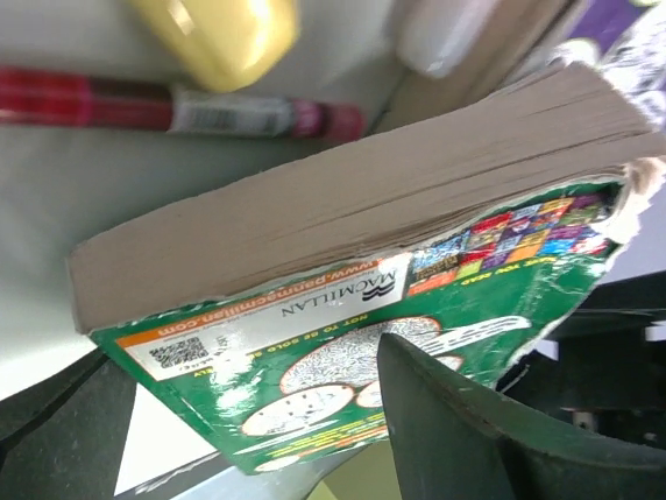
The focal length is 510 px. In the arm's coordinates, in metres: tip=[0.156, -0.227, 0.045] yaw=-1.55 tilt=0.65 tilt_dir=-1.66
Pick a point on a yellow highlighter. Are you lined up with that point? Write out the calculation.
Yellow highlighter: pixel (229, 37)
Going straight down, the gripper lands at: (257, 344)
Offset right in the picture: about 0.003 m
Offset up in the picture: about 0.087 m
Picture right, in the arm's axes = (cos(yaw), sin(yaw)) = (cos(-1.55), sin(-1.55)) = (0.021, -1.000)
Picture up, in the arm's axes = (-sin(yaw), cos(yaw)) = (1.000, 0.021)
Move = offset right * picture right + offset up * picture up = 0.003 * (0.021, -1.000) + 0.087 * (1.000, 0.021) = (0.087, -0.001) m
New position = tip + move = (0.156, -0.227) + (0.087, -0.001) = (0.243, -0.228) m
Distance to move = sqrt(0.087^2 + (-0.001)^2) = 0.087 m
Lined up (within 0.02 m)? 0.087 >= 0.02, so no
